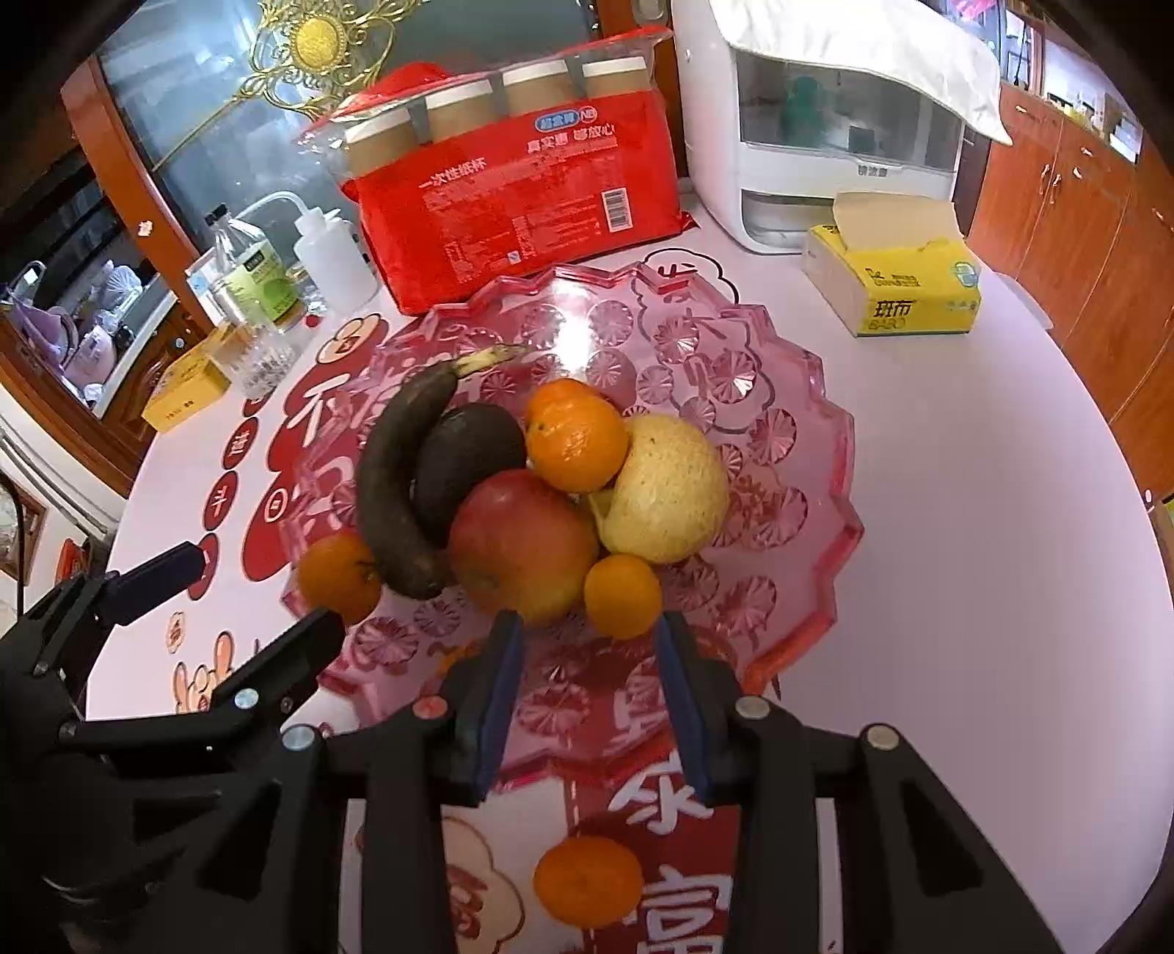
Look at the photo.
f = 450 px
* **the small orange near column 588, row 879 depth from viewpoint:** 0.128 meters
* **required jaw opening for the apple near column 523, row 548:** 0.063 meters
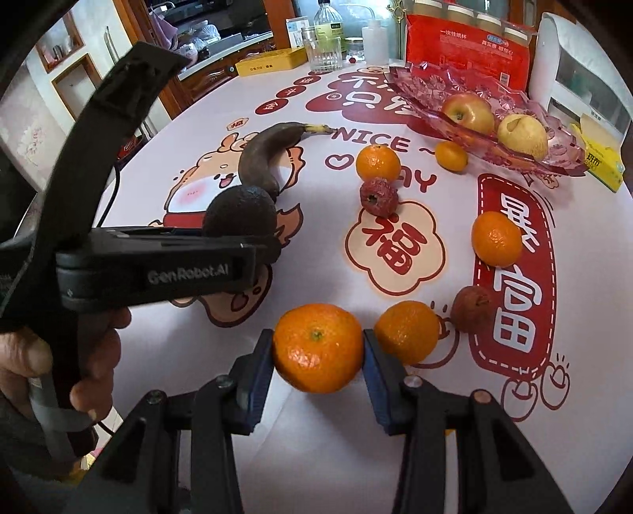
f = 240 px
* **the avocado near column 242, row 209 depth from viewpoint:** 0.153 meters
* **required jaw opening for the wrinkled red fruit near column 379, row 197:** 0.033 meters
